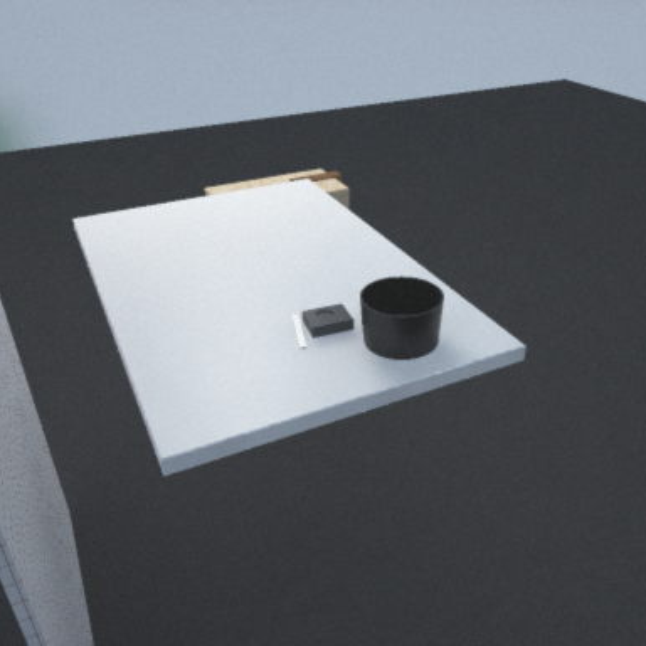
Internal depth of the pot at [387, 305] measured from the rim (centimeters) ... 7.4 centimetres
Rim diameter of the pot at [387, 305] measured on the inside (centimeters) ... 12.4 centimetres
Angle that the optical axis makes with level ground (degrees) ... 31 deg
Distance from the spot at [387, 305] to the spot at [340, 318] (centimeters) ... 8.2 centimetres
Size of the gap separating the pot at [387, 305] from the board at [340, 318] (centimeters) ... 2.0 centimetres
